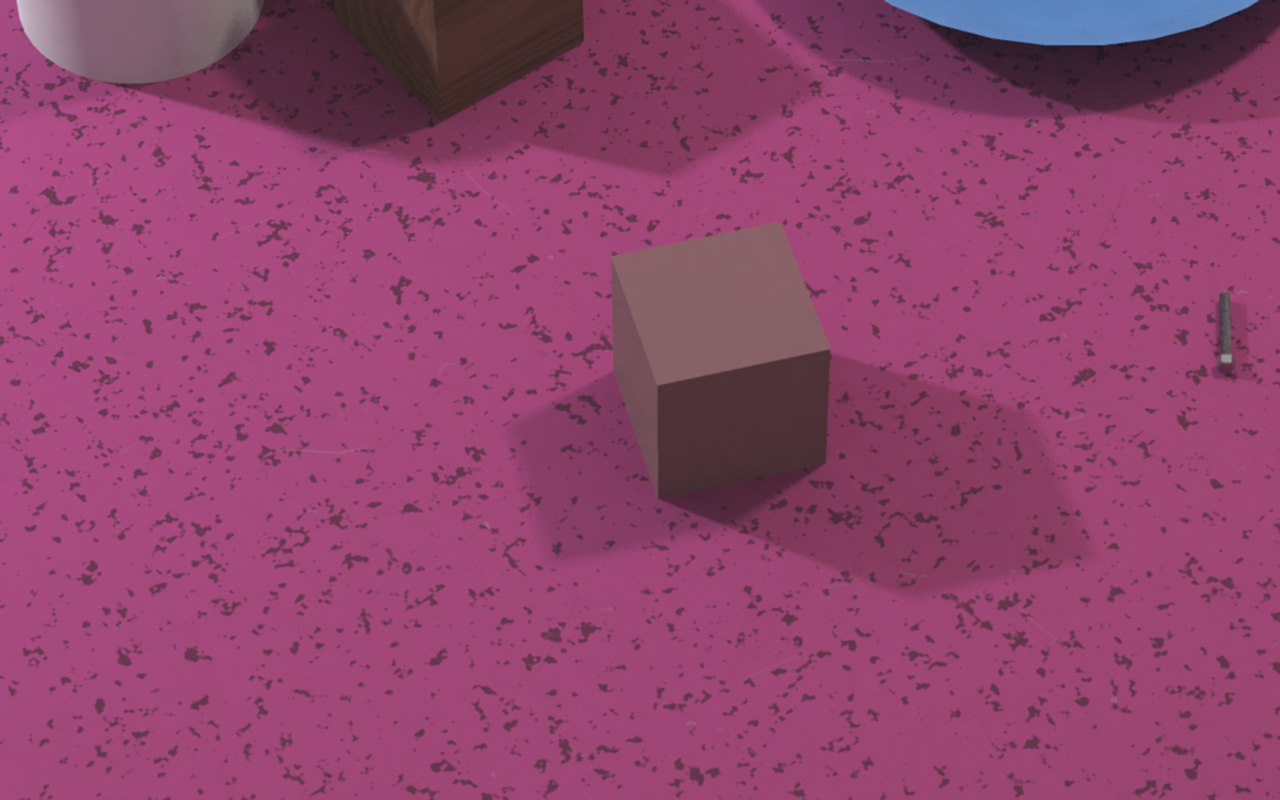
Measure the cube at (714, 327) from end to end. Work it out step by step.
Actual span ≈ 6.6 cm
Edge pixels: (695, 239), (747, 479)
Apparent span = √((747 - 695)² + (479 - 239)²) = 246 px
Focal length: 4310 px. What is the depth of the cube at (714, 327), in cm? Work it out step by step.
Depth = focal length · actual span / apparent span = 4310 · 6.6 / 246 = 115.6 cm
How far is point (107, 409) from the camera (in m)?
1.179
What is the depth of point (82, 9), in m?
1.239
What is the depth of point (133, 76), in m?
1.257
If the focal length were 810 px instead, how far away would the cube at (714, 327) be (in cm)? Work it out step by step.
Depth = focal length · actual span / apparent span = 810 · 6.6 / 246 = 21.7 cm
